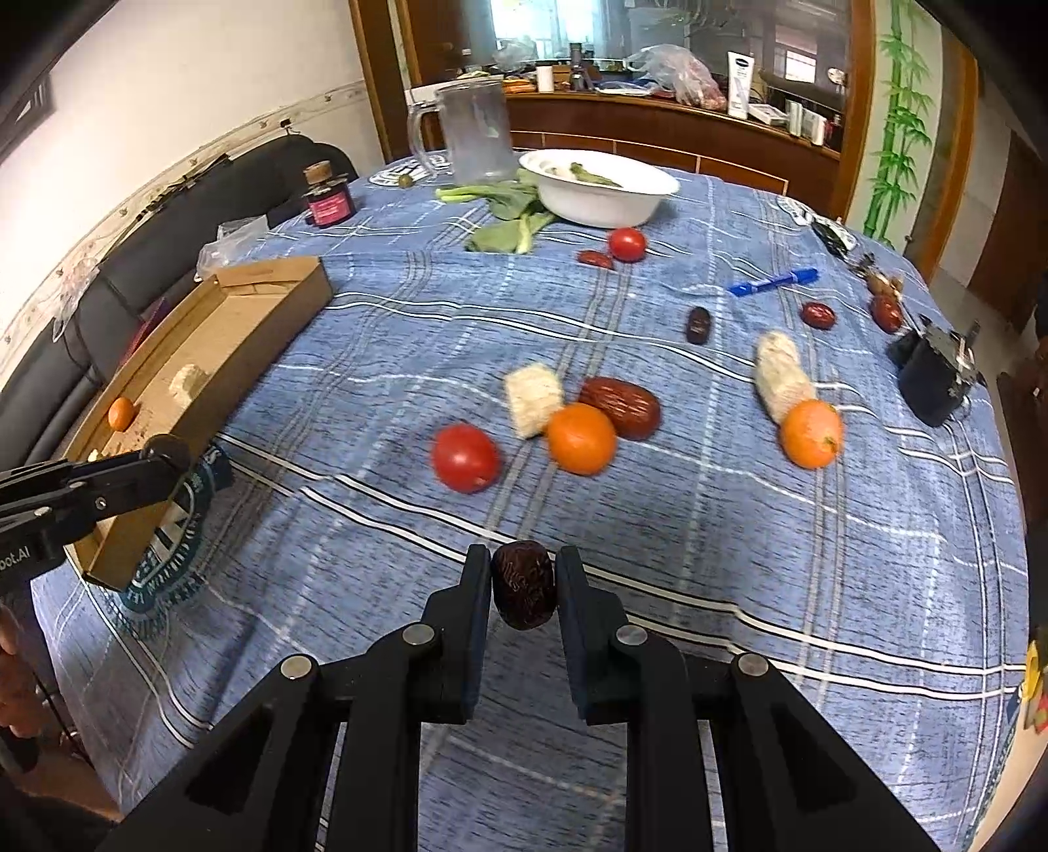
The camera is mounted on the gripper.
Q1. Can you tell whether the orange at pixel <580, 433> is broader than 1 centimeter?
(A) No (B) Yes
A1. (B)

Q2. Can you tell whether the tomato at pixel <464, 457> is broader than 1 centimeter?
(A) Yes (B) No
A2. (A)

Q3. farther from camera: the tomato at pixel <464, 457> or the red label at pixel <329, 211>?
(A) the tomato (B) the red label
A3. (B)

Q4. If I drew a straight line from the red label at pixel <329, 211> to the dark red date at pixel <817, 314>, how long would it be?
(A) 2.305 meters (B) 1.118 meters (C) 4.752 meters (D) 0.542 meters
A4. (D)

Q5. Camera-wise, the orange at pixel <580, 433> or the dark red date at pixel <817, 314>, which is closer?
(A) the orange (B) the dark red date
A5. (A)

